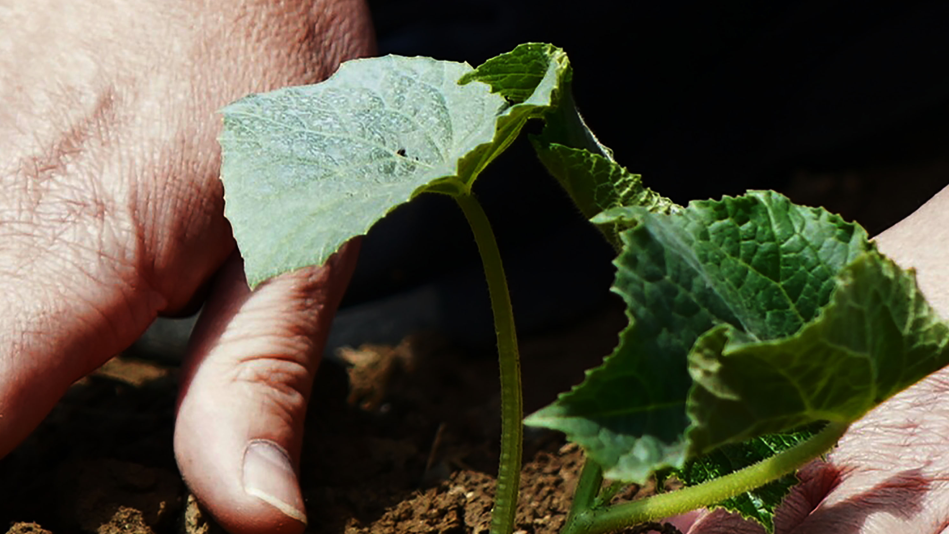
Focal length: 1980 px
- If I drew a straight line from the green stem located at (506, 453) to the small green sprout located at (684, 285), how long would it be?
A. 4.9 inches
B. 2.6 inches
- B
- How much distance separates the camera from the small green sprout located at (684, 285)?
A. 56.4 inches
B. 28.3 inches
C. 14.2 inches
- C
